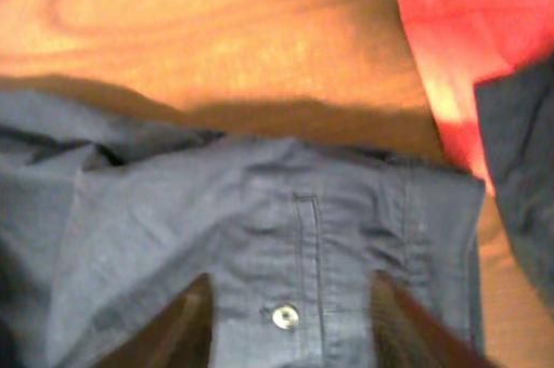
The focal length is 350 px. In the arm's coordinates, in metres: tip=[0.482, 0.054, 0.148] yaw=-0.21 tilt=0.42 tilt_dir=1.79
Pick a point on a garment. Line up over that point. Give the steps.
Garment: pixel (108, 205)
Where the gripper would land: (328, 215)
Error right in the picture ≈ -0.168 m
Error up in the picture ≈ 0.000 m
Picture right, in the arm's axes = (cos(yaw), sin(yaw)) = (cos(-0.21), sin(-0.21)) = (0.978, -0.208)
Picture up, in the arm's axes = (-sin(yaw), cos(yaw)) = (0.208, 0.978)
Move = error right * picture right + error up * picture up = -0.168 * (0.978, -0.208) + 0.000 * (0.208, 0.978) = (-0.164, 0.035) m
Goal = tip + move = (0.482, 0.054) + (-0.164, 0.035) = (0.318, 0.089) m
Distance to move = sqrt((-0.164)^2 + 0.035^2) = 0.168 m
Lined up already (within 0.02 m)? 0.168 >= 0.02, so no
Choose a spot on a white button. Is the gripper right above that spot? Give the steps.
White button: pixel (286, 318)
Where the gripper would land: (328, 215)
Error right in the picture ≈ -0.027 m
Error up in the picture ≈ -0.071 m
Picture right, in the arm's axes = (cos(yaw), sin(yaw)) = (cos(-0.21), sin(-0.21)) = (0.978, -0.208)
Picture up, in the arm's axes = (-sin(yaw), cos(yaw)) = (0.208, 0.978)
Move = error right * picture right + error up * picture up = -0.027 * (0.978, -0.208) + (-0.071) * (0.208, 0.978) = (-0.041, -0.064) m
Goal = tip + move = (0.482, 0.054) + (-0.041, -0.064) = (0.441, -0.010) m
Distance to move = sqrt((-0.041)^2 + (-0.064)^2) = 0.076 m
Lined up (within 0.02 m)? 0.076 >= 0.02, so no
